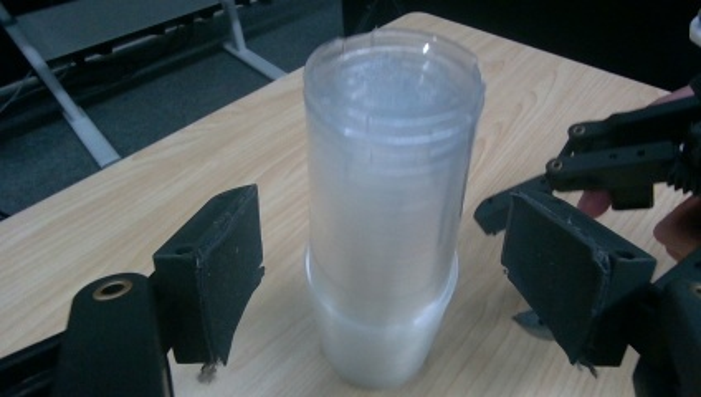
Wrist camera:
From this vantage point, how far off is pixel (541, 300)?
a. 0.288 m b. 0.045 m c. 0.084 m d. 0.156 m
c.
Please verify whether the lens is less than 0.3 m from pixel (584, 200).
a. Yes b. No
a.
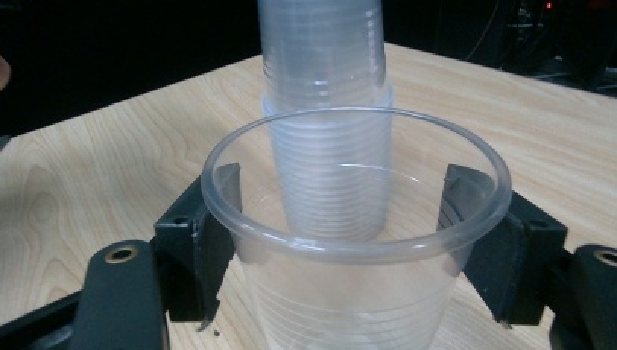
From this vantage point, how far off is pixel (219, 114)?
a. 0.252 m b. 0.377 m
b.
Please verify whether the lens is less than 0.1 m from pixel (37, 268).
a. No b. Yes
a.
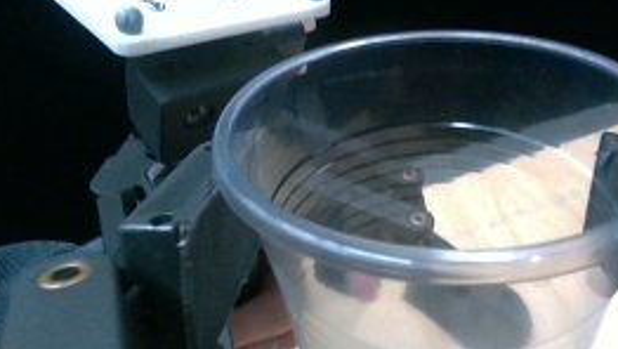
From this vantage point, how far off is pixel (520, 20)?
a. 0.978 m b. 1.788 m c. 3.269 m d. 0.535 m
a.
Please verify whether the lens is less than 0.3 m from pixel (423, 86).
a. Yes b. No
a.
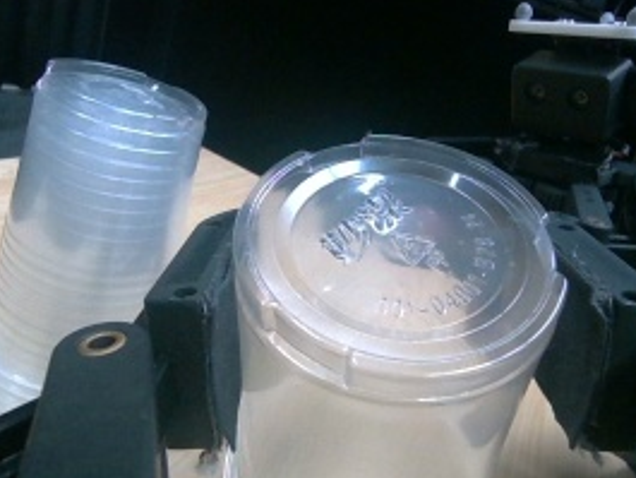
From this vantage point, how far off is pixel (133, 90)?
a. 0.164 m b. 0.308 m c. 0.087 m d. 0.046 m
a.
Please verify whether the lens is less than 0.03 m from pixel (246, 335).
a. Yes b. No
b.
